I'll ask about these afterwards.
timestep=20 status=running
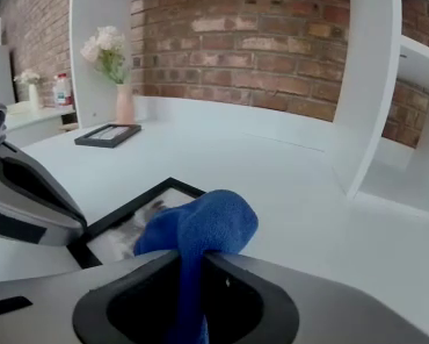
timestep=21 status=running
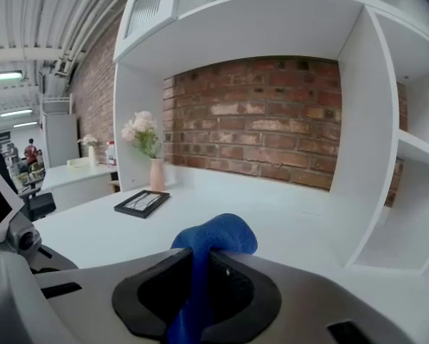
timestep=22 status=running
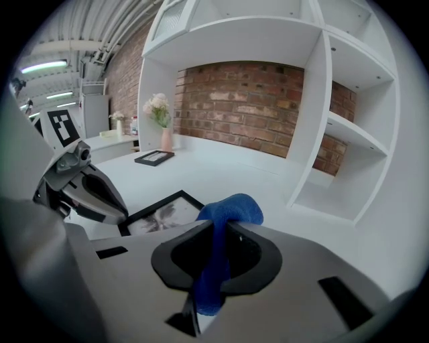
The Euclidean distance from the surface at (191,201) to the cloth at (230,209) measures 4.9 inches.
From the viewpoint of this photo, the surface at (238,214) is 4.0 inches away.
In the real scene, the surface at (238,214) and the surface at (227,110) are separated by 21.8 inches, point to point.
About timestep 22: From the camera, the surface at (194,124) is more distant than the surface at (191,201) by 16.5 inches.
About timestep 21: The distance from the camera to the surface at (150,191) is 17.2 inches.
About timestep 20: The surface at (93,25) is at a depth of 13.7 inches.
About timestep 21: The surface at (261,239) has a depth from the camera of 10.0 inches.
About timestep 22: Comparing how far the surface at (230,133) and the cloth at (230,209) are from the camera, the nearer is the cloth at (230,209).
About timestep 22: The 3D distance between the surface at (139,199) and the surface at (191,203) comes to 4.9 inches.
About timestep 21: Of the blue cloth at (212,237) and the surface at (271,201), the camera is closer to the blue cloth at (212,237).
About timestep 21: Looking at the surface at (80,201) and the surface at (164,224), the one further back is the surface at (80,201).
